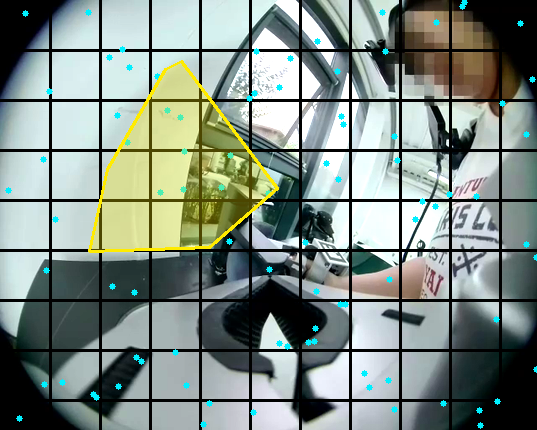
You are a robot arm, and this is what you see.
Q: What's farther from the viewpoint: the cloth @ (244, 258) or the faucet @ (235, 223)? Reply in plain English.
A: The faucet is deeper.
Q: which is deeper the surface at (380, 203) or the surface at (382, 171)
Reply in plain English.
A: The more distant is the surface at (380, 203).
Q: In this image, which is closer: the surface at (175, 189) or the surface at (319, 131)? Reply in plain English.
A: The surface at (175, 189) is closest.
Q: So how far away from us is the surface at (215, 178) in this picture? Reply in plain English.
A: The depth is 0.623m.
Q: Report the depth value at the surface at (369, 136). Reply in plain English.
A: It's 1.209m away.
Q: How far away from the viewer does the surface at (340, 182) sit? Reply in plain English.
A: About 1.462m.
